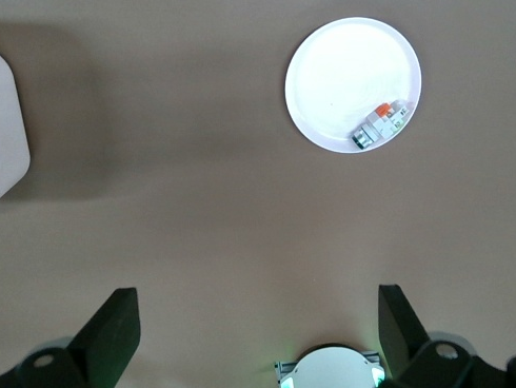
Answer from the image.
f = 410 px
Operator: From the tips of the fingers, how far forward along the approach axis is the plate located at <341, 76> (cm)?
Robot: 41
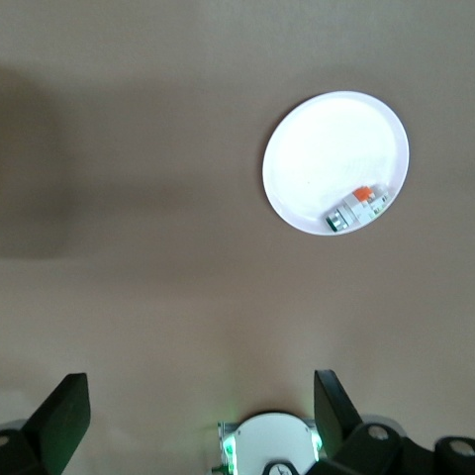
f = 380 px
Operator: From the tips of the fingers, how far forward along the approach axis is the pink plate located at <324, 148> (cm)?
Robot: 34
